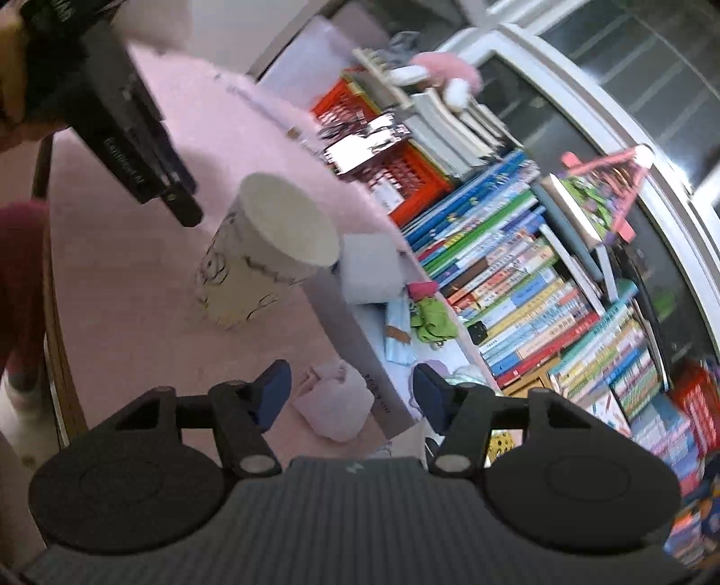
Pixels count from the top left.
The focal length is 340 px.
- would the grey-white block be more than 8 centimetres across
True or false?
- false
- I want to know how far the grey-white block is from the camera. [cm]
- 31 centimetres
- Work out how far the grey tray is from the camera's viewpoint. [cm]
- 27 centimetres
